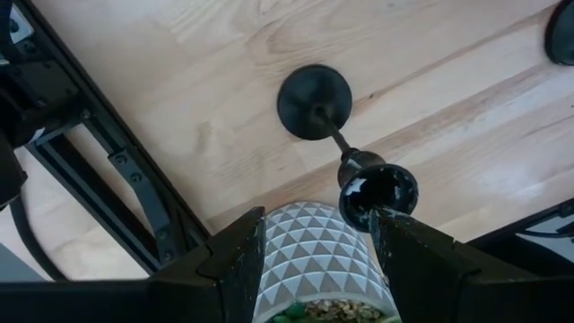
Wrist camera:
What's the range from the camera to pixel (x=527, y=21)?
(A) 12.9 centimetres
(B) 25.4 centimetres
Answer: B
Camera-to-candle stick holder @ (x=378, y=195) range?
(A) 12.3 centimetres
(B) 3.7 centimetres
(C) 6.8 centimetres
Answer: A
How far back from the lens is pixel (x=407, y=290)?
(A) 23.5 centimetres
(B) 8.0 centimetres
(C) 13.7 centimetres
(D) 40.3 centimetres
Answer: B
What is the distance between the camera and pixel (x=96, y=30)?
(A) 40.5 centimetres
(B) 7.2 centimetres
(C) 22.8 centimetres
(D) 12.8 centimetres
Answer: C
